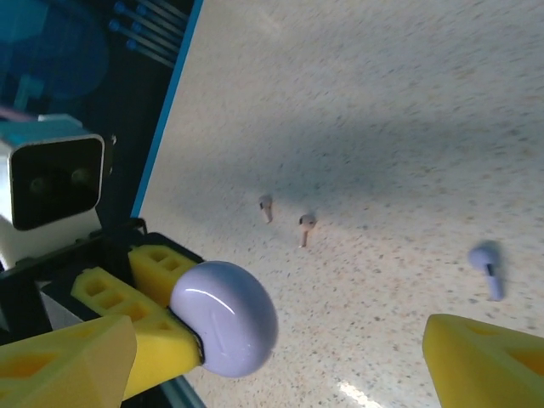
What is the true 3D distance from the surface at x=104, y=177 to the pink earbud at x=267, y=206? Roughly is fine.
Around 9 inches
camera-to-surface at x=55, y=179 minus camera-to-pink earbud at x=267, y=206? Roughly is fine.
Around -9 inches
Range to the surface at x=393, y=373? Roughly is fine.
Around 9 inches
